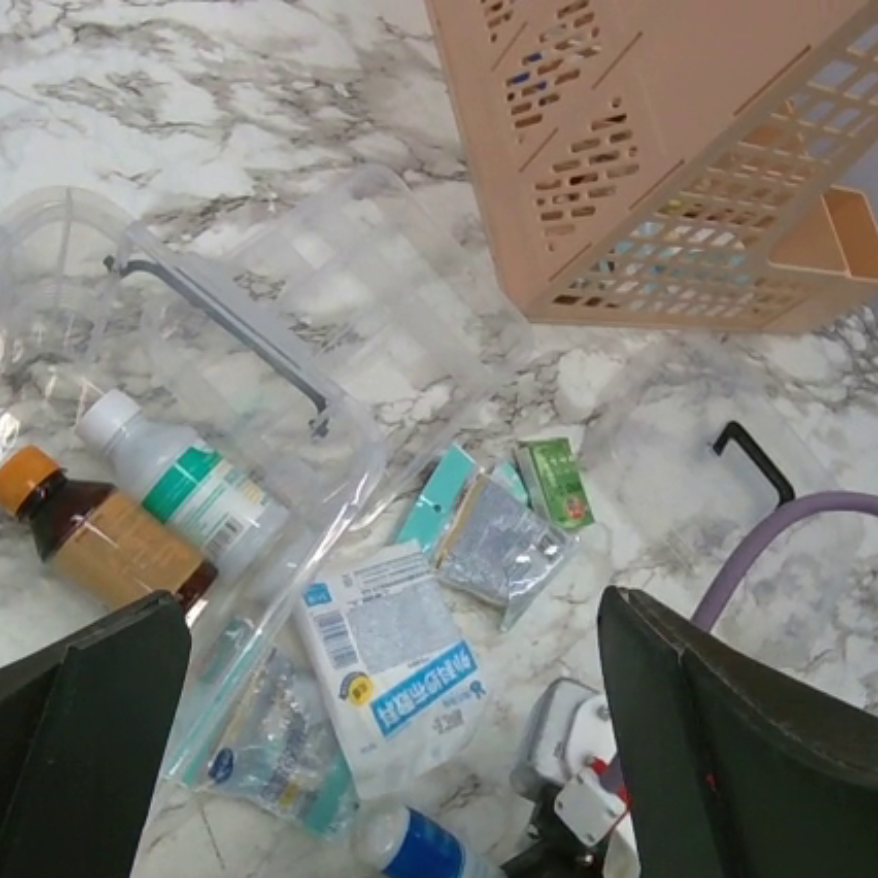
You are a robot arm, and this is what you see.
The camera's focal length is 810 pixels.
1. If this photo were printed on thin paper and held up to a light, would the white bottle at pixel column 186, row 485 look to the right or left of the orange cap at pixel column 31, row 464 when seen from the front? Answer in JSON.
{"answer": "right"}
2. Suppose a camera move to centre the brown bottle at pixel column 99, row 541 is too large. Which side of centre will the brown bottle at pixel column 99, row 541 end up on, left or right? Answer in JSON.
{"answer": "right"}
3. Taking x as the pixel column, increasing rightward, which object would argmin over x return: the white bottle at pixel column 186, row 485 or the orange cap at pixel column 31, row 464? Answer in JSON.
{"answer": "the orange cap"}
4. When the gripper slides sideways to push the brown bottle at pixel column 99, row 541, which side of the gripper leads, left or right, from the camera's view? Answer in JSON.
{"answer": "left"}
